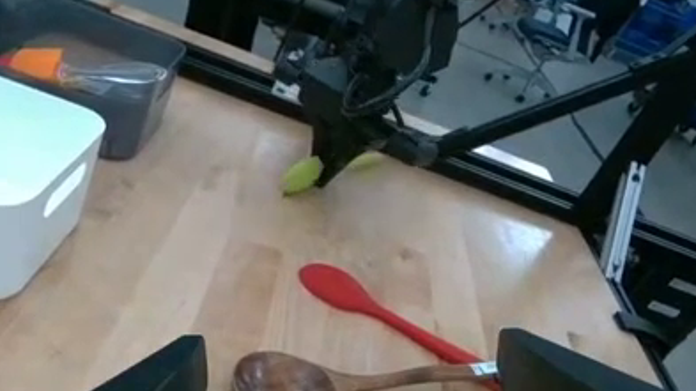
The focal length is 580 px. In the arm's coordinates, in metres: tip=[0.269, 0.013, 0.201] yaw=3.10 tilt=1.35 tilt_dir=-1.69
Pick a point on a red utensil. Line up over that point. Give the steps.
Red utensil: pixel (332, 283)
Going straight down, the gripper lands: below the image
Error right in the image ≈ 0.085 m
Error up in the image ≈ 0.299 m
Image right, in the arm's axes = (cos(yaw), sin(yaw)) = (cos(3.10), sin(3.10)) = (-0.999, 0.042)
Image up, in the arm's axes = (-sin(yaw), cos(yaw)) = (-0.042, -0.999)
Move = error right * image right + error up * image up = 0.085 * (-0.999, 0.042) + 0.299 * (-0.042, -0.999) = (-0.097, -0.295) m
Target = tip + move = (0.269, 0.013) + (-0.097, -0.295) = (0.172, -0.282) m
Length of the move = sqrt((-0.097)^2 + (-0.295)^2) = 0.311 m
Lined up before moving (within 0.02 m)? 0.311 >= 0.02, so no
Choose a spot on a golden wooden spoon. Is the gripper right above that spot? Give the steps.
Golden wooden spoon: pixel (293, 390)
Going straight down, the gripper lands: below the image
Error right in the image ≈ 0.047 m
Error up in the image ≈ 0.160 m
Image right, in the arm's axes = (cos(yaw), sin(yaw)) = (cos(3.10), sin(3.10)) = (-0.999, 0.042)
Image up, in the arm's axes = (-sin(yaw), cos(yaw)) = (-0.042, -0.999)
Move = error right * image right + error up * image up = 0.047 * (-0.999, 0.042) + 0.160 * (-0.042, -0.999) = (-0.054, -0.158) m
Target = tip + move = (0.269, 0.013) + (-0.054, -0.158) = (0.215, -0.145) m
Length of the move = sqrt((-0.054)^2 + (-0.158)^2) = 0.167 m
Lined up (within 0.02 m)? 0.167 >= 0.02, so no
